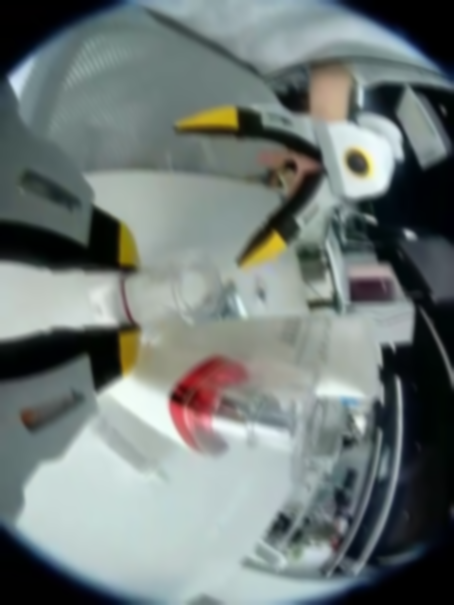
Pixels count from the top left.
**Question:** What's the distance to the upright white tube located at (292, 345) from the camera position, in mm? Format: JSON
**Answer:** {"estimate_mm": 93}

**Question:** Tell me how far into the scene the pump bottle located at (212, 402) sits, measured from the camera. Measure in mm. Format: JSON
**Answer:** {"estimate_mm": 64}

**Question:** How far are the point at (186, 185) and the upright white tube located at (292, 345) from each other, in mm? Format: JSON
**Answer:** {"estimate_mm": 256}

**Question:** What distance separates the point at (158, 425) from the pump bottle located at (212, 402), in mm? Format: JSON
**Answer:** {"estimate_mm": 33}

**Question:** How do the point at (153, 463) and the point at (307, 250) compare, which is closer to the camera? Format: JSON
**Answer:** {"estimate": "point at (153, 463)"}

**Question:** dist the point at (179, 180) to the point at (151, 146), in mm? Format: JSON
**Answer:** {"estimate_mm": 68}

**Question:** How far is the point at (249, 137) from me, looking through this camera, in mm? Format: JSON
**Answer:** {"estimate_mm": 127}

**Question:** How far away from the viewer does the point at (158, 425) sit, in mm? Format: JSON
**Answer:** {"estimate_mm": 72}

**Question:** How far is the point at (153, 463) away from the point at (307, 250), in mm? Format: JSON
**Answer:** {"estimate_mm": 2024}

